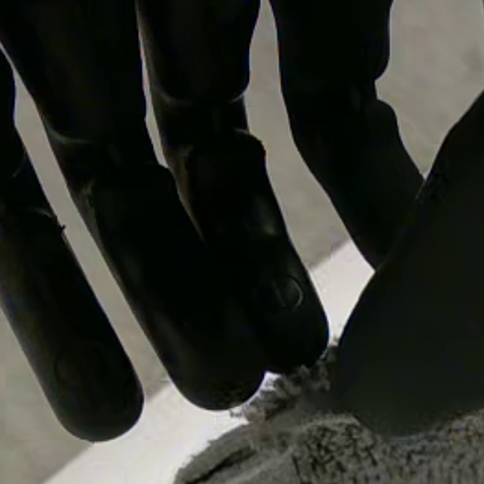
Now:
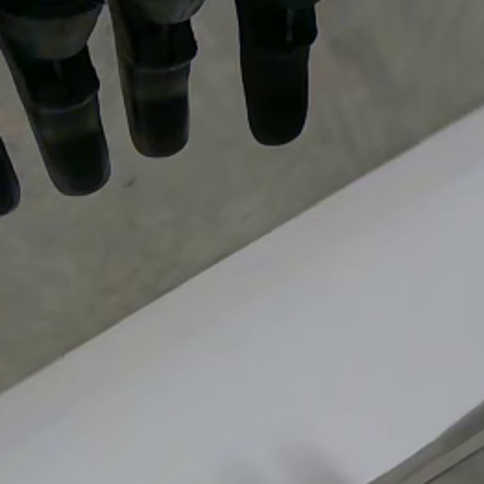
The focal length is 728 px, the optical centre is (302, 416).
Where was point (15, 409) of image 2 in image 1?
[98, 468]
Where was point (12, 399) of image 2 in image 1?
[92, 460]
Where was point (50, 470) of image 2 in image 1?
out of view
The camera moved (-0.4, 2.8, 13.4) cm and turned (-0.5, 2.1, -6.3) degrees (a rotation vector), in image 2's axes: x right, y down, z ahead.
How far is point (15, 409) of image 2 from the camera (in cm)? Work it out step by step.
Match in image 1: (98, 468)
Lens distortion: small
With the camera's turn undone = (98, 468) rotated by (0.5, -2.1, 6.3) degrees = (65, 438)
Disparity in x = 65 − 15 = 50 px
Pixels from centre = 65 − 302 = -237 px
Depth = (focal length × move right − pixels from centre × move ahead) / disparity = (728 × (-0.4) − (-237) × 13.4) / 50 = (-291.2 − (-3175.8)) / 50 = 2884.6 / 50 = 57.7 cm
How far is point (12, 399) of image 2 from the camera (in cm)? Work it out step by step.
Match in image 1: (92, 460)
Lens distortion: small
With the camera's turn undone = (92, 460) rotated by (0.5, -2.1, 6.3) degrees = (60, 429)
Disparity in x = 60 − 12 = 48 px
Pixels from centre = 60 − 302 = -242 px
Depth = (focal length × move right − pixels from centre × move ahead) / disparity = (728 × (-0.4) − (-242) × 13.4) / 48 = (-291.2 − (-3242.8)) / 48 = 2951.6 / 48 = 61.5 cm
